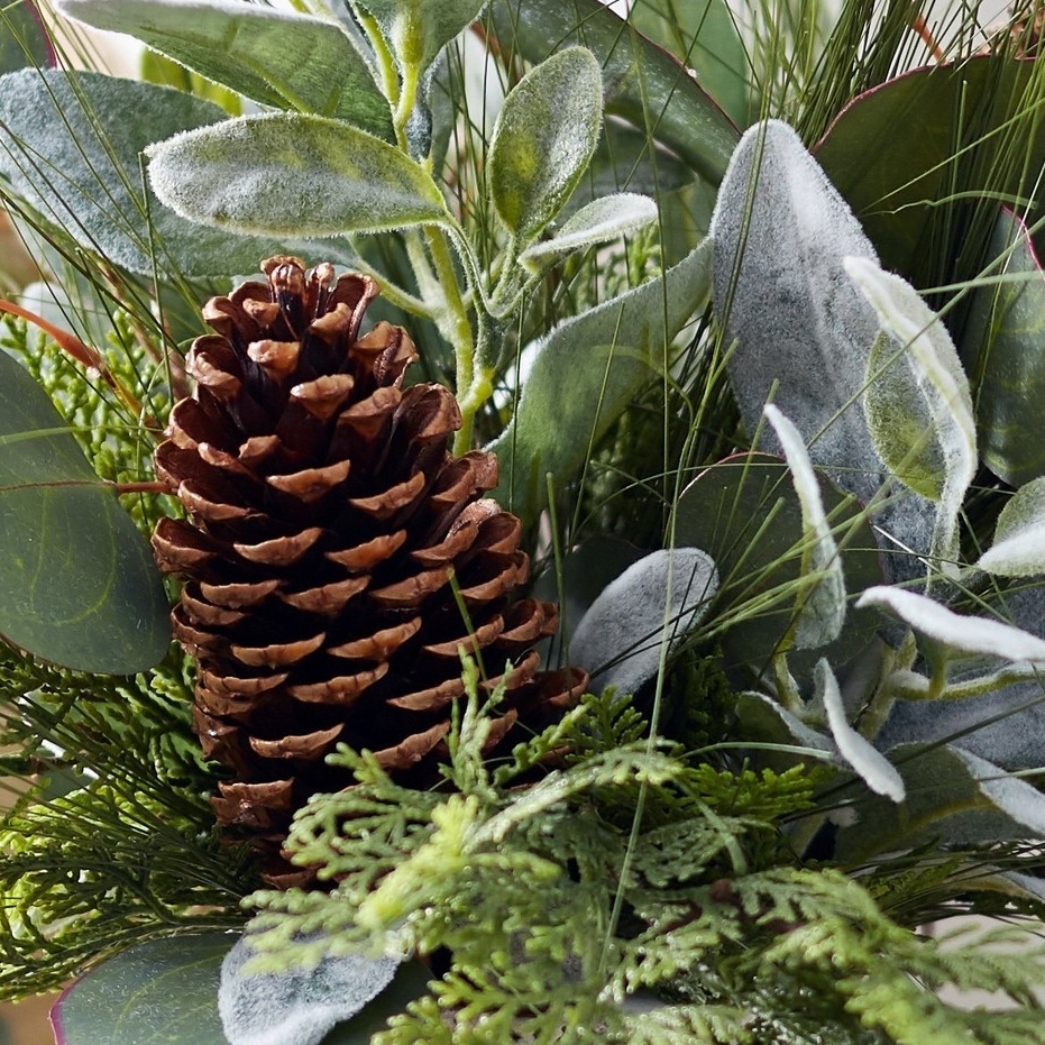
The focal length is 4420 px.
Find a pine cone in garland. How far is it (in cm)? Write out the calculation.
Location: (336, 551)
Edge pixels: (278, 257), (387, 769)
Size in pixels = sqrt((387 - 278)^2 + (769 - 257)^2) = 523 px
Physical size ≈ 8.8 cm
Depth = focal length * physical size / size in pixels = 4420 * 8.8 / 523 = 74.4 cm
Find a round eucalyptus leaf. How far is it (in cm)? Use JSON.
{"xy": [5, 496], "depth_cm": 76.0}
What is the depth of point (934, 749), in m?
0.762
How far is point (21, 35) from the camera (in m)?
0.829
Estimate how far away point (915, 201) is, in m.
0.789
